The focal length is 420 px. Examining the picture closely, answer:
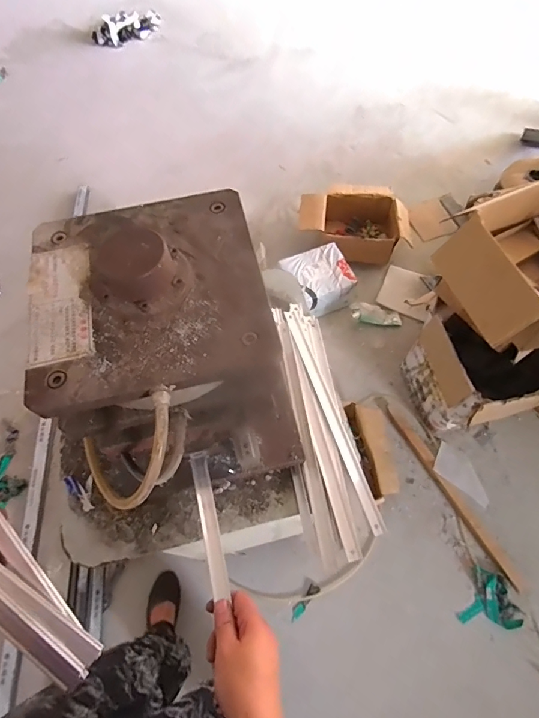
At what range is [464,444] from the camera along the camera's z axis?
1478 mm

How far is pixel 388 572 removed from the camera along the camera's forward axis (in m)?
1.30

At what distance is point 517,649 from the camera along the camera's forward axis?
3.903 feet

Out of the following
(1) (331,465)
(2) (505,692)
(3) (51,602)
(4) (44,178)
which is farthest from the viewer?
(4) (44,178)

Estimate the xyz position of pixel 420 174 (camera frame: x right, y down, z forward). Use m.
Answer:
(0.766, -0.940, 2.110)

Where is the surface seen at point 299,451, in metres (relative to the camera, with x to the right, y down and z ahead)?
(0.041, 0.124, 0.556)

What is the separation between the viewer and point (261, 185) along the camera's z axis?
2170 mm

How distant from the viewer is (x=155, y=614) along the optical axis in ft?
4.02

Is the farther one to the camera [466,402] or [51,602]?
[466,402]

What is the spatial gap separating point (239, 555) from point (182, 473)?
89.8 centimetres

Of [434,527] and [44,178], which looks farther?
[44,178]

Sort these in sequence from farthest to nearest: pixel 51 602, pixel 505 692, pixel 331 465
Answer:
pixel 505 692 > pixel 331 465 > pixel 51 602

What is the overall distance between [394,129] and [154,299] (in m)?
2.43

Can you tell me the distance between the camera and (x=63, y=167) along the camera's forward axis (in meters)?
2.00

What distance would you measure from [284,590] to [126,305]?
1.19 metres

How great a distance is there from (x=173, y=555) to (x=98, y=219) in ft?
3.75

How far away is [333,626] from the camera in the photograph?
4.161 ft

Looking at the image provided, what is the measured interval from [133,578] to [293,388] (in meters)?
1.05

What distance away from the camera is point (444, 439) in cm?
148.5

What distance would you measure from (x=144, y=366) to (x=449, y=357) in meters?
1.15

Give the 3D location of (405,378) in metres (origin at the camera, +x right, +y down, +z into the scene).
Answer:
(0.520, 0.075, 1.590)

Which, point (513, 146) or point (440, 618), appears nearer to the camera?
point (440, 618)

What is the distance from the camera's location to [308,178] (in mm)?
2137
